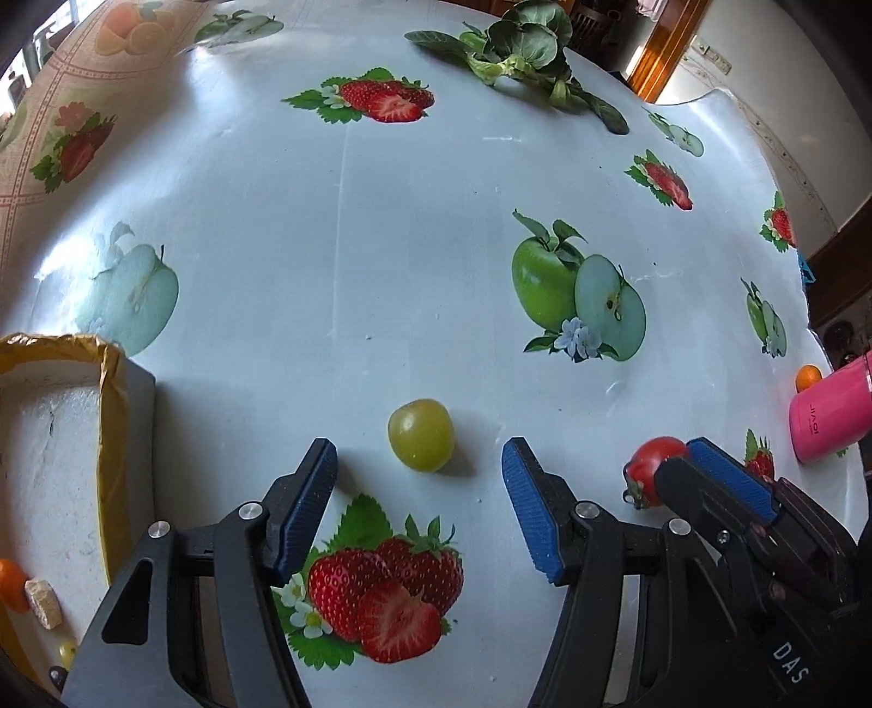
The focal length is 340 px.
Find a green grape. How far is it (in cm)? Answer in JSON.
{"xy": [422, 449], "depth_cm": 11.4}
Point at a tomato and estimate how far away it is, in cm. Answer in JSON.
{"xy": [649, 470], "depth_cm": 10.5}
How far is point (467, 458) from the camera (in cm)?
13.0
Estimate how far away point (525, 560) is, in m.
0.12
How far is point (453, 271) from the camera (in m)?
0.15
